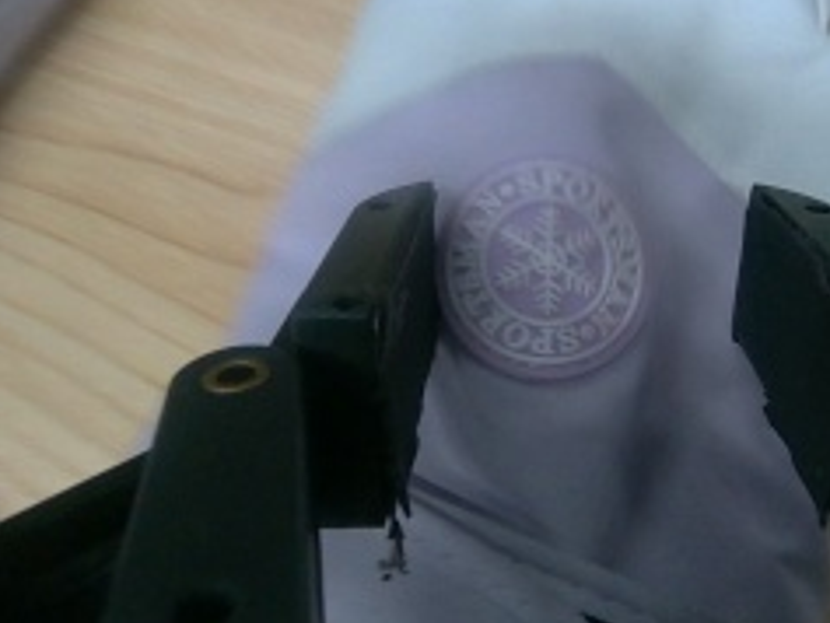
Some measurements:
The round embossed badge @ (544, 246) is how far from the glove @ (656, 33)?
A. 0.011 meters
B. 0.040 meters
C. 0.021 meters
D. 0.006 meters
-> B
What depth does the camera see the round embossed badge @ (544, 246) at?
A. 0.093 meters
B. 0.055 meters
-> A
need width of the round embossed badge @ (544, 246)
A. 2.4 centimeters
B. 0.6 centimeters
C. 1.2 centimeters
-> A
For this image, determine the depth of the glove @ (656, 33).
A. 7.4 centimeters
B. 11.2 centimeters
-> B
